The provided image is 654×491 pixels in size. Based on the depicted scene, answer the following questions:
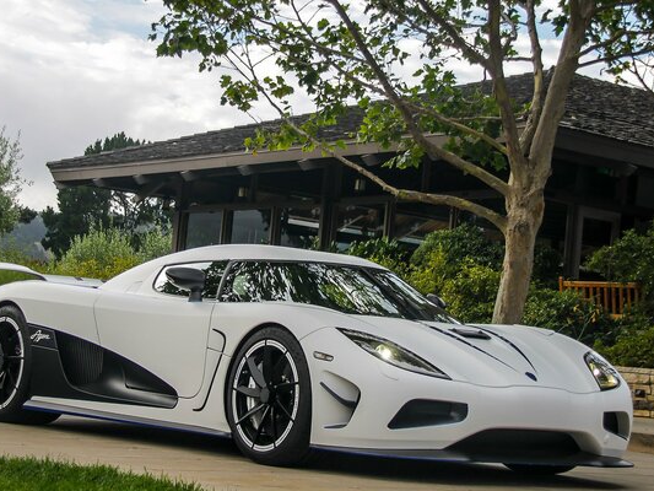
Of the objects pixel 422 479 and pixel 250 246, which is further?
pixel 250 246

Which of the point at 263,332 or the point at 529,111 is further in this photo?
the point at 529,111

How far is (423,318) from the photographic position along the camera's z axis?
6.80m

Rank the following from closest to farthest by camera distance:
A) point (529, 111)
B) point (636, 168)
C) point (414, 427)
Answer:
point (414, 427) < point (529, 111) < point (636, 168)

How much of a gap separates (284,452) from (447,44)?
306 inches

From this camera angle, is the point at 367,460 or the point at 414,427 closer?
the point at 414,427

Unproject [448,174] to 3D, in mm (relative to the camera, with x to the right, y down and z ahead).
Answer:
(2049, -1190, 19504)

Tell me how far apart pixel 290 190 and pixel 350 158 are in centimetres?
348

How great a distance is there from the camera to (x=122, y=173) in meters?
23.6

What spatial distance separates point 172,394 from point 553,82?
21.2ft

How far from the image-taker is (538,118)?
1236cm

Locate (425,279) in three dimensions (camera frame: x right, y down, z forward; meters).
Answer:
(1.37, 0.47, 16.13)

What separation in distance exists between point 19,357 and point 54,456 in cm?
193

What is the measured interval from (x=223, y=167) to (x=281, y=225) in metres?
2.08

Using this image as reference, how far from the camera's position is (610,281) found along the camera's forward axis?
1539 centimetres

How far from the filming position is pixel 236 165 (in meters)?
20.7

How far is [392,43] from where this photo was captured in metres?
13.1

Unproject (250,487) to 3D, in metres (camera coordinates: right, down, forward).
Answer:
(-0.34, 1.08, 5.17)

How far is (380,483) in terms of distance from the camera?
5.74 m

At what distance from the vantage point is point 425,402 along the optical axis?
5818 millimetres

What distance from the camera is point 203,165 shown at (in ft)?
70.5

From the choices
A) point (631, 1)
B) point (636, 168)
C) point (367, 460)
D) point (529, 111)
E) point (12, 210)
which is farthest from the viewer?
point (12, 210)

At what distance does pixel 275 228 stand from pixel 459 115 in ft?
33.4
